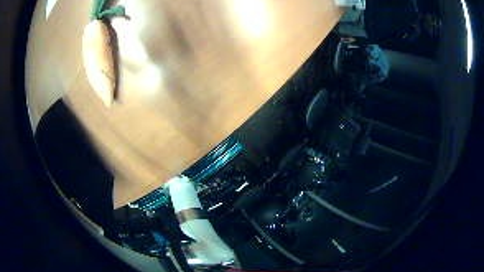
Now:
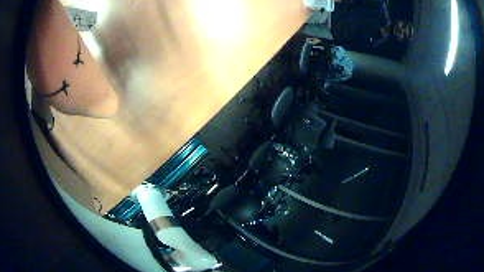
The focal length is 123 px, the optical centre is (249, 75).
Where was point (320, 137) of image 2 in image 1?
[353, 143]
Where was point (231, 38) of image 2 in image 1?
[268, 40]
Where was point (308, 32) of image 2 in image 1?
[342, 31]
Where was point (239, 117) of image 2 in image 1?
[273, 119]
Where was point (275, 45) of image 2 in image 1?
[312, 44]
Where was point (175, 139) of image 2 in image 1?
[215, 135]
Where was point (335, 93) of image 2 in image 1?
[371, 95]
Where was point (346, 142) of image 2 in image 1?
[379, 149]
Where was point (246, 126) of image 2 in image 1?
[279, 128]
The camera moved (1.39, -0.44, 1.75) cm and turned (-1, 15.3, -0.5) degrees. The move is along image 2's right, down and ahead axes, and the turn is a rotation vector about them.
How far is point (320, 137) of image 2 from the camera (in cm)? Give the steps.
Match in image 1: (353, 143)
Lens distortion: too large to triangulate
Depth ≈ 140.2 cm
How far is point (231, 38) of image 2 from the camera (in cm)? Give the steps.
Match in image 1: (268, 40)
Lens distortion: small
Corrected for the turn = (268, 40) rotated by (1, -15.3, 0.5) degrees = (235, 38)
Shift in x = 235 - 231 = 4 px, too small to triangulate
Depth ≈ 35.2 cm
